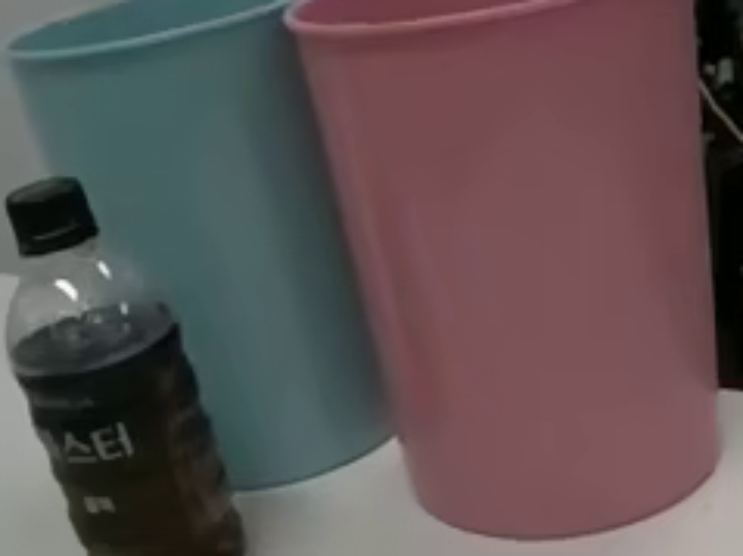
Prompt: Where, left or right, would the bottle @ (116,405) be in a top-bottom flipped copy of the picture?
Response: left

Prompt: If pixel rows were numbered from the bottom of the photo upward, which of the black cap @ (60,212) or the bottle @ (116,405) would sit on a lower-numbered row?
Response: the bottle

